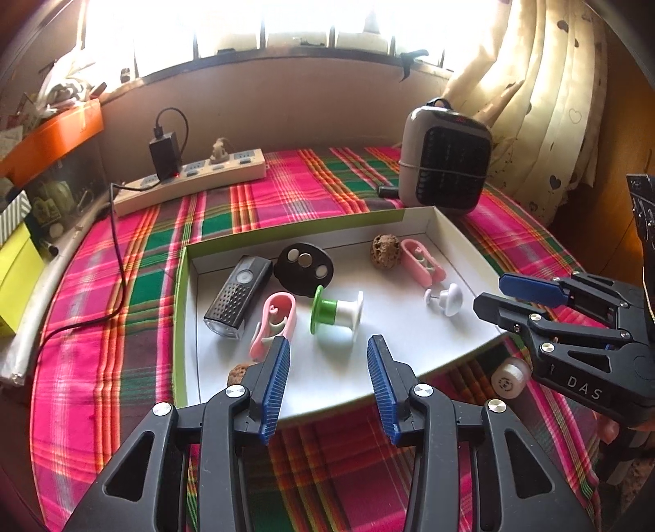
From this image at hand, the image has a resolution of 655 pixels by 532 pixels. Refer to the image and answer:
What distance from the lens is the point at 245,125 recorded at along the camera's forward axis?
0.426 m

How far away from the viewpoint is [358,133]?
0.491m

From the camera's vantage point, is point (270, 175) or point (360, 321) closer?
point (360, 321)

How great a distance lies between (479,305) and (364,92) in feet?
1.639

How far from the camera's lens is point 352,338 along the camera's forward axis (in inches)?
6.77

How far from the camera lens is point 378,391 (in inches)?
3.46

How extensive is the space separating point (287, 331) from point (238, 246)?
8.8 centimetres

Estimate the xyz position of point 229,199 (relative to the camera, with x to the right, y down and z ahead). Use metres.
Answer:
(-0.128, -0.104, 0.303)

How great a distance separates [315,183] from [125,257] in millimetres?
269

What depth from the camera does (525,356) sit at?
16.1 centimetres

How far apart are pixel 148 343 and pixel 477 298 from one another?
0.242 meters

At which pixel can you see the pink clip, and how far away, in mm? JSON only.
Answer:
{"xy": [273, 323], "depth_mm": 164}

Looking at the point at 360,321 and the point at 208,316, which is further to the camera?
the point at 360,321

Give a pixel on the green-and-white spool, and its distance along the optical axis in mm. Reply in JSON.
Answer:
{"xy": [337, 312], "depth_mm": 158}

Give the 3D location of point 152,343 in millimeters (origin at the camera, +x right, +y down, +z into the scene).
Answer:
(-136, 51, 158)

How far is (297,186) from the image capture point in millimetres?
328

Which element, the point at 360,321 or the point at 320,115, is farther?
the point at 320,115

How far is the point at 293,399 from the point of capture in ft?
0.462

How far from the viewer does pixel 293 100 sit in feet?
1.361

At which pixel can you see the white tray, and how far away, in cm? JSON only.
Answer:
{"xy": [459, 242], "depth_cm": 21.1}
